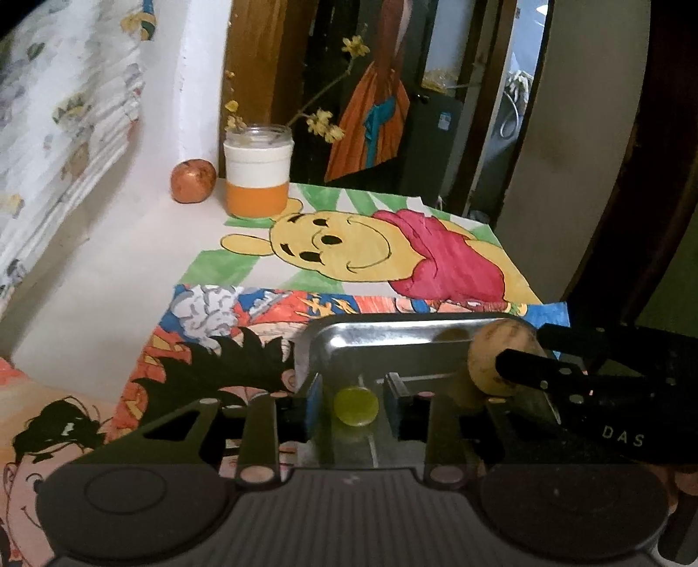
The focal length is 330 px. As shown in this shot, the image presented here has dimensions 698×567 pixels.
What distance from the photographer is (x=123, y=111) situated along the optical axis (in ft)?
0.712

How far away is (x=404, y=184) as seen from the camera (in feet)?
5.144

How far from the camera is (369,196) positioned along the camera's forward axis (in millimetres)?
455

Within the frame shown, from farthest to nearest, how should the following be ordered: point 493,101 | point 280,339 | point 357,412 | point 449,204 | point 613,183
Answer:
point 449,204 → point 493,101 → point 613,183 → point 280,339 → point 357,412

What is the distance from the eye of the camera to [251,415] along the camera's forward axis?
0.297 ft

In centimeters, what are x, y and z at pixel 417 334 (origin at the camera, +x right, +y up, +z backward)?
(5.1, -2.6, -24.7)

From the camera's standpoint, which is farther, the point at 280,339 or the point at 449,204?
the point at 449,204

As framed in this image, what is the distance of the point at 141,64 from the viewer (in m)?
0.210

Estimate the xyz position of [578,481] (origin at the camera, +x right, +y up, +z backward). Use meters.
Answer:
(0.045, -0.036, -0.045)

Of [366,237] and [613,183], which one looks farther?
[613,183]

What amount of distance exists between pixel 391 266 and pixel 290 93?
391mm

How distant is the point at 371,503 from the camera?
48 mm

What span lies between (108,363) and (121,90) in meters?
0.254

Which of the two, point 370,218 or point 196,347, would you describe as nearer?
point 196,347

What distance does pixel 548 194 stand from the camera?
107.5cm

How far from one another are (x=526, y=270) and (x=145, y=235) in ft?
4.422

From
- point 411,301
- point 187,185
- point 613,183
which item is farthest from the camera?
point 613,183

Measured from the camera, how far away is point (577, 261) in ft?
2.891

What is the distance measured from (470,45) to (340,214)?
222.4 cm

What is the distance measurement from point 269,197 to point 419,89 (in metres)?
1.172

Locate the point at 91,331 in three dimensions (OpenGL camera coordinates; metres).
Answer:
(-0.210, -0.024, -0.197)

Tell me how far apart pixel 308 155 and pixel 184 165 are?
365mm

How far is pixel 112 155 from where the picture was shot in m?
0.229
